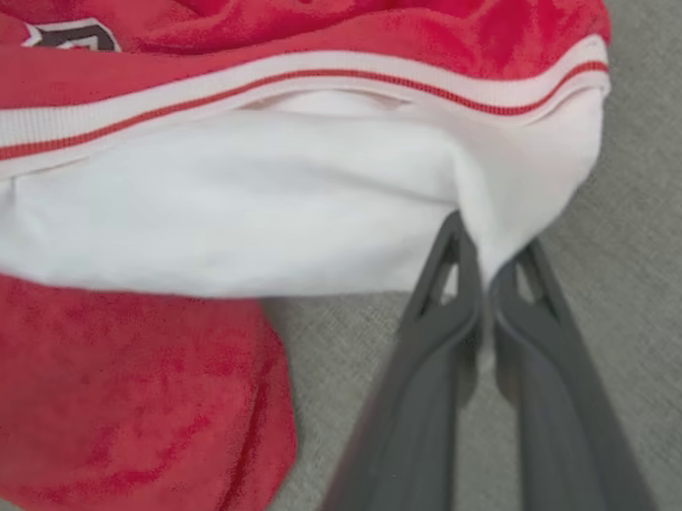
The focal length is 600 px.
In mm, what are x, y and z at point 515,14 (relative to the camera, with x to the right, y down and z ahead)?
(45, -64, 146)

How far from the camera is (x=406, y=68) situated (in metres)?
0.147

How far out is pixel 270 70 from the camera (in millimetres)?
148

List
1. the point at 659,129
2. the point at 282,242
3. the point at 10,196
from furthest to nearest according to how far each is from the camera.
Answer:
the point at 659,129, the point at 10,196, the point at 282,242

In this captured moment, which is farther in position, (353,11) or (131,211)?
(353,11)

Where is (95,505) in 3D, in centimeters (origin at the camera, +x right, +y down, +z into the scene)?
(-6.5, 6.8, 18.6)

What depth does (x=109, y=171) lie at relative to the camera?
0.143 m

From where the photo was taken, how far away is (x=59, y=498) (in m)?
0.187

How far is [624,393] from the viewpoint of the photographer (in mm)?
173

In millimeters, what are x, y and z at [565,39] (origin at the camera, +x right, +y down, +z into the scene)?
(55, -53, 135)

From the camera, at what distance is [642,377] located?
0.173 metres

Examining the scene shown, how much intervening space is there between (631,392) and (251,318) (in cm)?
11.5

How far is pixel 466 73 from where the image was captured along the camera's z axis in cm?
14.8

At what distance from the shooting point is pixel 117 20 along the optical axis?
0.617ft

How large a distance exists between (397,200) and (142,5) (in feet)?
0.402

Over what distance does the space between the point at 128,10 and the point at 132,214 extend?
0.274ft

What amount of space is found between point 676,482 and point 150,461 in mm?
153

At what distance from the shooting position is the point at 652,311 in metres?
0.173

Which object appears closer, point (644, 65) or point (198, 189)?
point (198, 189)

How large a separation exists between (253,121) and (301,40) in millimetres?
38

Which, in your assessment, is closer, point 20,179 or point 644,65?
point 20,179

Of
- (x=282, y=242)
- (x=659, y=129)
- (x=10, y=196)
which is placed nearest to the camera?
(x=282, y=242)

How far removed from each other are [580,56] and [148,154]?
0.101 metres
